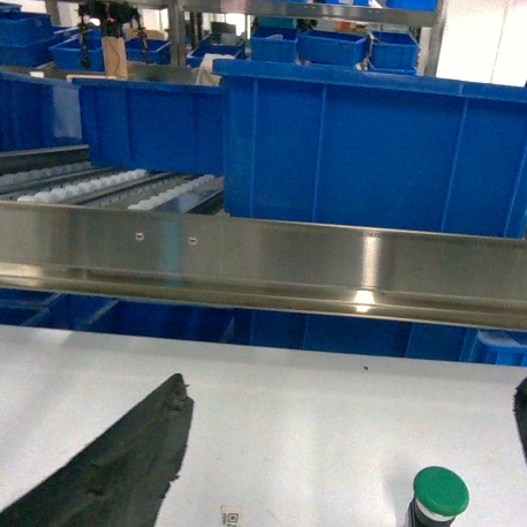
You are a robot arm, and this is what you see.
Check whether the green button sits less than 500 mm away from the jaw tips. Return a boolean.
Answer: True
